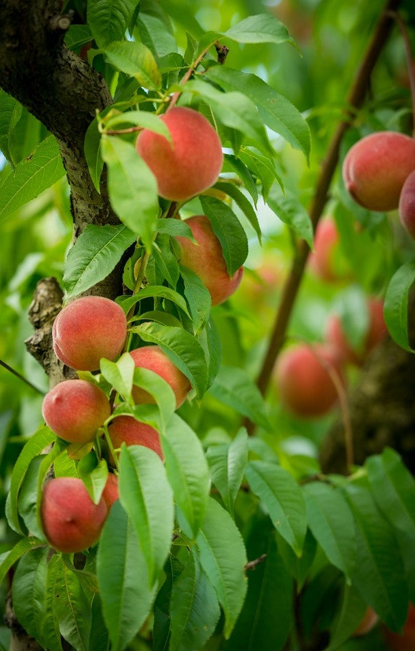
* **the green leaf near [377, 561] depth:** 36.9 inches.
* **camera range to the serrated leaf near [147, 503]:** 25.1 inches.
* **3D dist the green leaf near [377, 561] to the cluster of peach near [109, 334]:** 14.8 inches.
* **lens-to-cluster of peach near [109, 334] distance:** 28.3 inches.
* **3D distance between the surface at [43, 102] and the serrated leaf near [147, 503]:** 11.9 inches.
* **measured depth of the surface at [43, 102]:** 29.1 inches.
